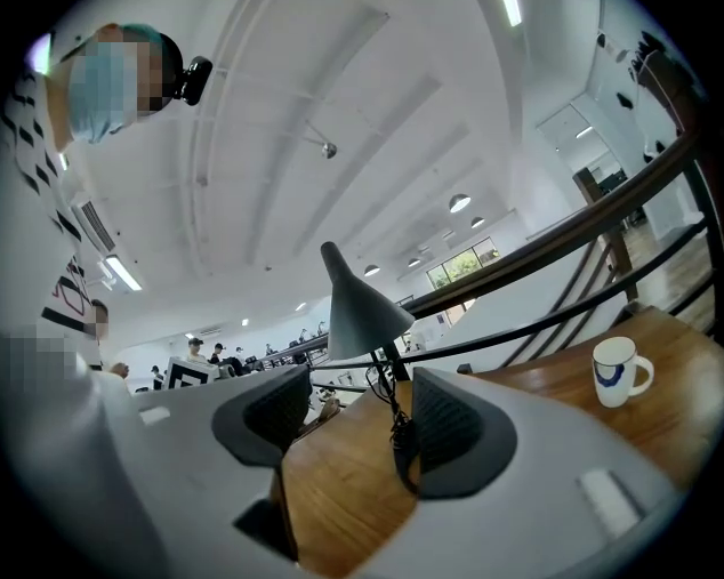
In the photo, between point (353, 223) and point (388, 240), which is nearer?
point (353, 223)

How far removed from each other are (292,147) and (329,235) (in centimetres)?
308.7

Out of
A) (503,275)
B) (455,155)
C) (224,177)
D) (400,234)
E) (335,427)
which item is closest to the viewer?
(503,275)

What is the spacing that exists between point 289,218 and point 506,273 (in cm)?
448.9

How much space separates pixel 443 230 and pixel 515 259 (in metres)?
7.162

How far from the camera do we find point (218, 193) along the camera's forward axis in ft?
7.582

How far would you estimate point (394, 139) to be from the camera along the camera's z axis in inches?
112.22

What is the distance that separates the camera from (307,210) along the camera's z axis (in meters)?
3.970

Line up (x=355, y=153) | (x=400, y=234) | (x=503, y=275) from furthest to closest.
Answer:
(x=400, y=234)
(x=355, y=153)
(x=503, y=275)

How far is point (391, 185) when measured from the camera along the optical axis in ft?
13.699

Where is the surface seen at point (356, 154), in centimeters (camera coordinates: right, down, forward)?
(-9.2, -276.1, 298.8)

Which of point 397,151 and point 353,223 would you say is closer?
point 397,151

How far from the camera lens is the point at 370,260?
734.6 centimetres

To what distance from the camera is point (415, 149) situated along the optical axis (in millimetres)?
3203

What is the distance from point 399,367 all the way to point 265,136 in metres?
3.387

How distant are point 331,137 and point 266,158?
1190mm

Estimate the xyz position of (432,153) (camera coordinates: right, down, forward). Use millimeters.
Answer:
(1745, -3322, 3406)

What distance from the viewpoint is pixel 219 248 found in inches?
139.33

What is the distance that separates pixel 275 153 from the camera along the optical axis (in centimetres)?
225.4

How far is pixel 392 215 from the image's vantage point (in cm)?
534.8

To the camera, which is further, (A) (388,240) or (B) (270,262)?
(A) (388,240)

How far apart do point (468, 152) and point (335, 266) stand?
5482mm

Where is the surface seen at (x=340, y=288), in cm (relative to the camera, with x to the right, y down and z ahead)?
(-4.6, -0.2, 37.4)
